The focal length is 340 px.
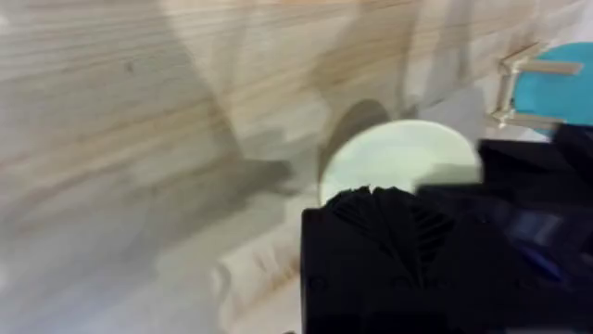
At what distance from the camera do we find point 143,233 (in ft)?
0.557

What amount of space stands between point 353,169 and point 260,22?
0.114 m

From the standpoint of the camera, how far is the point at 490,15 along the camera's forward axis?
34.0 centimetres

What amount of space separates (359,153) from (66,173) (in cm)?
16.6

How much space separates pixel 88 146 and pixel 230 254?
0.352 feet

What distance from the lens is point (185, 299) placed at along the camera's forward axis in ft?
0.664

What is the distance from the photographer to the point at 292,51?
190 mm

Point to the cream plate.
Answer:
[394, 158]

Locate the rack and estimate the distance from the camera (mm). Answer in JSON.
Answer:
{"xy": [508, 91], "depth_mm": 424}

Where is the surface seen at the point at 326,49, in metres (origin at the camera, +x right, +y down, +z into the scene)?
(0.020, -0.074, 0.207)

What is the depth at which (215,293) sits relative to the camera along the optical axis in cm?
21.7

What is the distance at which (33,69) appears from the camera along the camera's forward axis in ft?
0.388

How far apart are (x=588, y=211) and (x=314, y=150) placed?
164 millimetres

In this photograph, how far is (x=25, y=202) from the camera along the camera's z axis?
0.132 m

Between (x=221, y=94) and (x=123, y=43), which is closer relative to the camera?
(x=123, y=43)

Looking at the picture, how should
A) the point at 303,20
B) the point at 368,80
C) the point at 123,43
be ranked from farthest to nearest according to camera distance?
the point at 368,80 > the point at 303,20 > the point at 123,43

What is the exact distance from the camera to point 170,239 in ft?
0.595

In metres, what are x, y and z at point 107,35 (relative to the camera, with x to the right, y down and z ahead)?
(-0.071, -0.051, 0.128)

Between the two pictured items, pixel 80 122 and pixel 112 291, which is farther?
pixel 112 291
